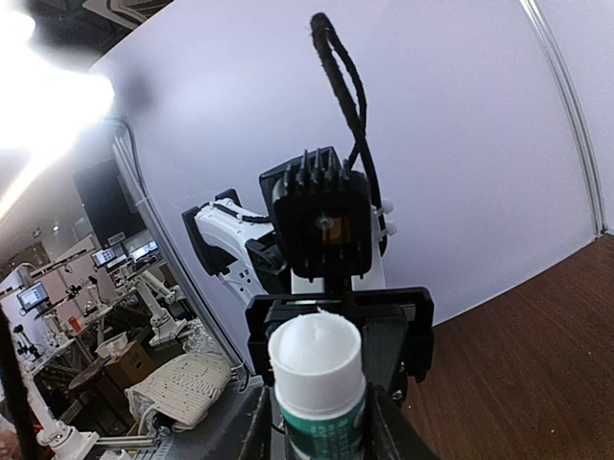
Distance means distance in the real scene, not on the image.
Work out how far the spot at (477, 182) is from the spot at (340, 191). Straight line: 632 mm.
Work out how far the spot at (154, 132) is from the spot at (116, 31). Straight line: 2338 mm.
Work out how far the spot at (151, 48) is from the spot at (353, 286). Straight line: 721 mm.
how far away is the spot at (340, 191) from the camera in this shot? About 110 mm.
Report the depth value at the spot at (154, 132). Depth: 652 mm.
